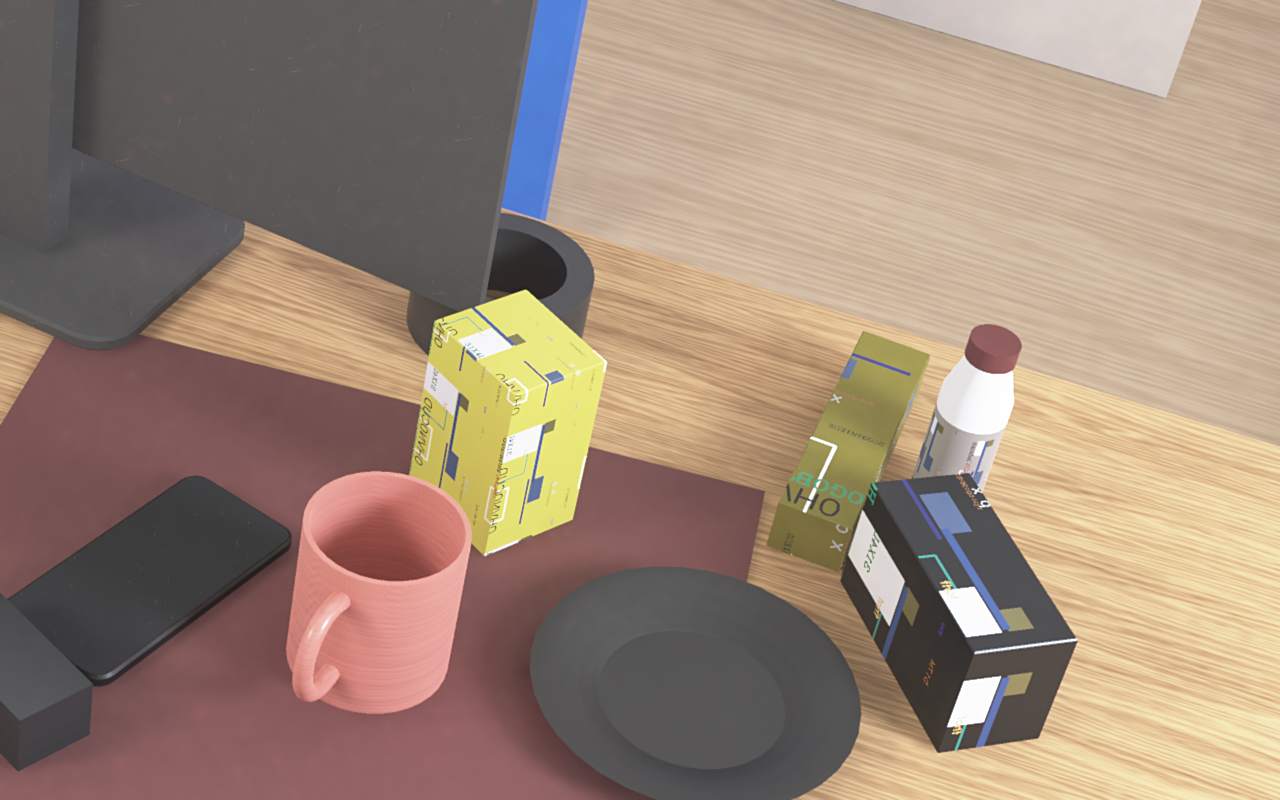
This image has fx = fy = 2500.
Prompt: Is the mug at pixel column 369, row 619 further back in the scene than pixel column 522, row 200?
Response: no

Prompt: Report the depth value at the plate at pixel column 695, row 686.
Response: 4.4 feet

Prompt: I want to know how far the bottle at pixel column 972, row 408 is from the camera.
Response: 4.7 feet

Prompt: I want to know how far the box at pixel column 848, row 451 is from the camera.
Response: 4.8 feet

Prompt: I'd like the distance from the camera to pixel column 243, row 300.
Response: 5.0 feet

Prompt: checking depth order, pixel column 307, row 371 or pixel column 1161, row 43 nearer the camera?
Response: pixel column 307, row 371

Prompt: What's the distance from my viewpoint to pixel column 476, row 75?
Response: 4.4 feet

Prompt: Depth reading at pixel column 528, row 513?
Response: 4.6 feet

